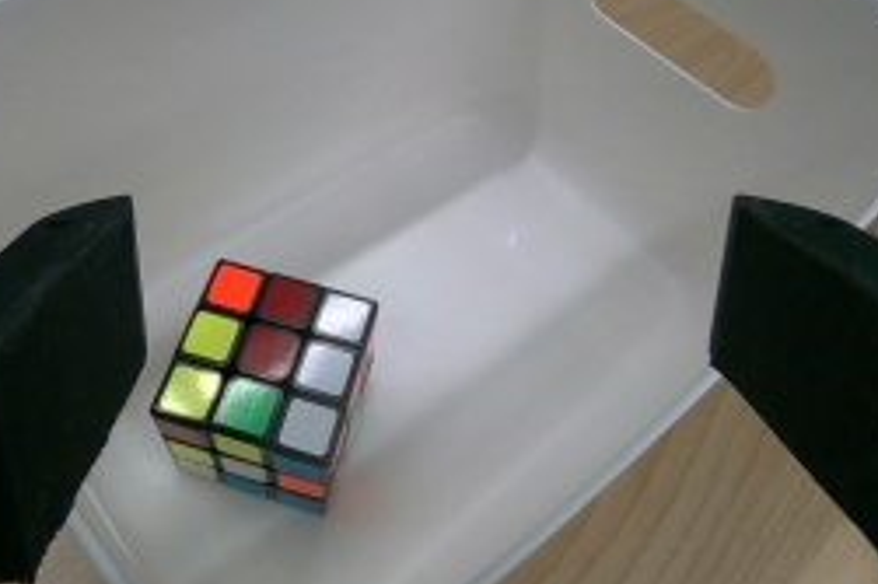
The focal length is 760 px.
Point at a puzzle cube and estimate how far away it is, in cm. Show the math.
Position in the image: (274, 358)
Opposite edges: (175, 355), (352, 409)
Apparent span = √((352 - 175)² + (409 - 355)²) = 185 px
True span ≈ 5.6 cm
Distance from the camera = focal length · true span / apparent span = 760 · 5.6 / 185 = 23.0 cm
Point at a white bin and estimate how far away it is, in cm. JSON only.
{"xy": [334, 68], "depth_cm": 30.4}
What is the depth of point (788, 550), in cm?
27.1
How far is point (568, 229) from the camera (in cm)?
34.5
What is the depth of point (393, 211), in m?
0.342
